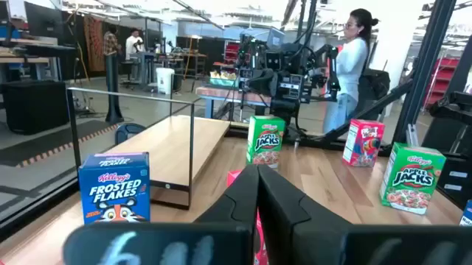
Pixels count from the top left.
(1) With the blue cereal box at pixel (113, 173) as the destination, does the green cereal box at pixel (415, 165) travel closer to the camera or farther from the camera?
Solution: Closer
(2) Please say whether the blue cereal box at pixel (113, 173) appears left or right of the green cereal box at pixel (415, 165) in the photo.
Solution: Left
